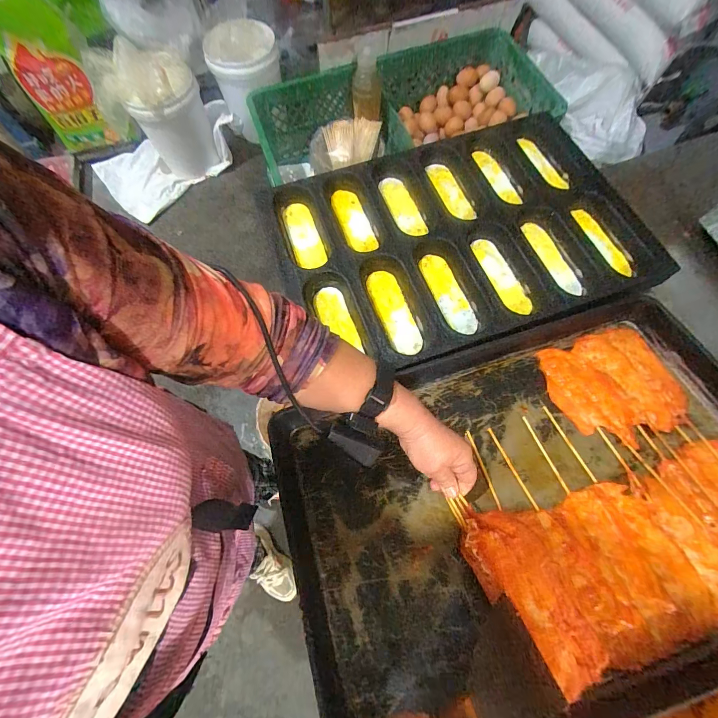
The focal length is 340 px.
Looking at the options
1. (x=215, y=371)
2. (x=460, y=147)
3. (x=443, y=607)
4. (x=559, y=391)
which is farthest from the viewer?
(x=460, y=147)

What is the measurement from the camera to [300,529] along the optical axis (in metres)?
0.45

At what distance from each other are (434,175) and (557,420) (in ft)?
1.67

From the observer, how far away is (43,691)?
0.501 feet

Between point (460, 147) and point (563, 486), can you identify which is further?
point (460, 147)

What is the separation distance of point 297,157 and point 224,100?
1008mm

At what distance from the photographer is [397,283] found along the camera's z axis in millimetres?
581

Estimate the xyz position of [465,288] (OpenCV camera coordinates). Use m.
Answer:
(0.180, -0.119, 0.580)

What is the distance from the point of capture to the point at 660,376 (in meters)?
0.50

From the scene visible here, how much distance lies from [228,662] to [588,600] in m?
1.09

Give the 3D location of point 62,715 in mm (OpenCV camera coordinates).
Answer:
(-140, 168, 162)

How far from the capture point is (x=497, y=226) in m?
0.61

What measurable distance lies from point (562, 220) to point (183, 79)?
1.51m

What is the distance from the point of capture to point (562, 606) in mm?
332

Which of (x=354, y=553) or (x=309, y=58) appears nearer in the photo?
(x=354, y=553)

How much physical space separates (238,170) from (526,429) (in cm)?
166.3

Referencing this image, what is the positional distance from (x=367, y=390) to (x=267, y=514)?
3.241 ft

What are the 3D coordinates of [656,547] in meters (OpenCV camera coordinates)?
(0.347, 0.219, 0.401)

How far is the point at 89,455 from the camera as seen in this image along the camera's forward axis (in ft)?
0.60

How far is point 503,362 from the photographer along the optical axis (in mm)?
539

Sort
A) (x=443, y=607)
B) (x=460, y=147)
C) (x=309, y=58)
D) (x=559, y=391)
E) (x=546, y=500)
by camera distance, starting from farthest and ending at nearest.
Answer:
1. (x=309, y=58)
2. (x=460, y=147)
3. (x=559, y=391)
4. (x=546, y=500)
5. (x=443, y=607)

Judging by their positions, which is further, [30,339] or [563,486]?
[563,486]

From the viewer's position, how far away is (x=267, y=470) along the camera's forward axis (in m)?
1.00
